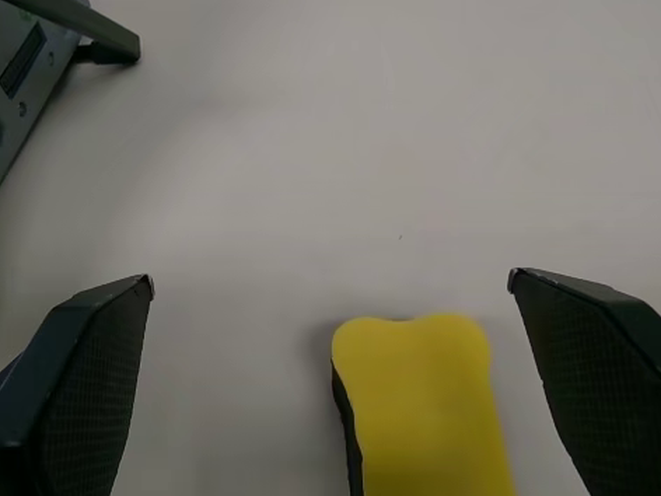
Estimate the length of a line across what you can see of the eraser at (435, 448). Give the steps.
True size ~ 3.3 cm
Edges: (348, 459), (504, 440)
Apparent size = sqrt((504 - 348)**2 + (459 - 440)**2) = 157 px
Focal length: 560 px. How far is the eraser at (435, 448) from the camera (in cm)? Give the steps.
Depth = focal length * true size / apparent size = 560 * 3.3 / 157 = 11.8 cm
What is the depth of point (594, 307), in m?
0.076
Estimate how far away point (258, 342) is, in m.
0.150
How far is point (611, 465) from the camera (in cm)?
7.3
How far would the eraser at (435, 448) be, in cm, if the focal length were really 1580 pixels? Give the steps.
Depth = focal length * true size / apparent size = 1580 * 3.3 / 157 = 33.2 cm
